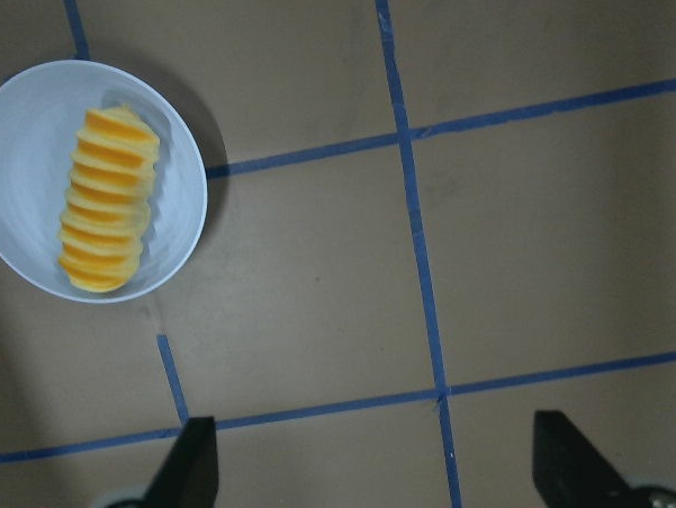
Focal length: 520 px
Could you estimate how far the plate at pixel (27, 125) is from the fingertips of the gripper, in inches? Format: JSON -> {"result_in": 16.4}
